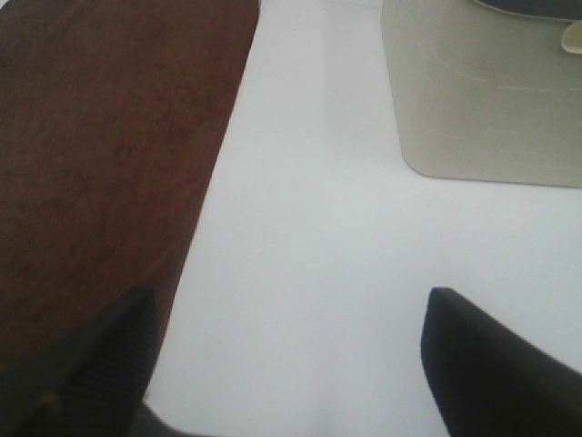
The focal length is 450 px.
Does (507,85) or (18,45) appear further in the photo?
(18,45)

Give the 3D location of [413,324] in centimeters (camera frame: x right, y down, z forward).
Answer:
(10.0, 9.9, 37.2)

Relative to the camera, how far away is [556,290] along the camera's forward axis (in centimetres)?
39.9

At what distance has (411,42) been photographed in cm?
45.4

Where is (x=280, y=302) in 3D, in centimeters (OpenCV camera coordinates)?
(-0.9, 8.3, 37.7)

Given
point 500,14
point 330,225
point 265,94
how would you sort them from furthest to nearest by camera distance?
1. point 265,94
2. point 330,225
3. point 500,14

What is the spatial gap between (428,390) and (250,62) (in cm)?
42.0

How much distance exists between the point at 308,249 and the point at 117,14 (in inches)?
17.23

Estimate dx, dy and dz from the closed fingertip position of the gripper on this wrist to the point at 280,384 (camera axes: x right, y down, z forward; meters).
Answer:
(-0.008, 0.103, 0.217)

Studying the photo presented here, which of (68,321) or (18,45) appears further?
(18,45)

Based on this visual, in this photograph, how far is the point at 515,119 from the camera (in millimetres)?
400

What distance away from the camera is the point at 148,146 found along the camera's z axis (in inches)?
18.67

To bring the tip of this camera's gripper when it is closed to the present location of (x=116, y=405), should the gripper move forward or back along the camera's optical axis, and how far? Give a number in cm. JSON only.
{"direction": "back", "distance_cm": 2.5}

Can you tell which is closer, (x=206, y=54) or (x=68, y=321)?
(x=68, y=321)

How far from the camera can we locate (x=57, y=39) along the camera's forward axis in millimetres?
575

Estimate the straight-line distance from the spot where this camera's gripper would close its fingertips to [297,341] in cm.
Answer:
25.0

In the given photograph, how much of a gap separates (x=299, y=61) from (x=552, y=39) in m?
0.31

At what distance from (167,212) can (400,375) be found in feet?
0.80

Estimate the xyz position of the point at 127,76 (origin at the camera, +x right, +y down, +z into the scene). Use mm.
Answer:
(-192, -148, 540)

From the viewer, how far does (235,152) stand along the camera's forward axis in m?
0.48

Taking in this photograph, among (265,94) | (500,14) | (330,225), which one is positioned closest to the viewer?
(500,14)

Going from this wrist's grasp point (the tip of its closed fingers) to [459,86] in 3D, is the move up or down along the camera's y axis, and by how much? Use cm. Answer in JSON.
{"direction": "up", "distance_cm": 12.8}

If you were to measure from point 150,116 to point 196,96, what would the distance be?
2.31 inches

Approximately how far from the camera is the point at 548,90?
37.2 centimetres

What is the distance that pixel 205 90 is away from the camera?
0.53 metres

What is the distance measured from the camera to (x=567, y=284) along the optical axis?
403mm
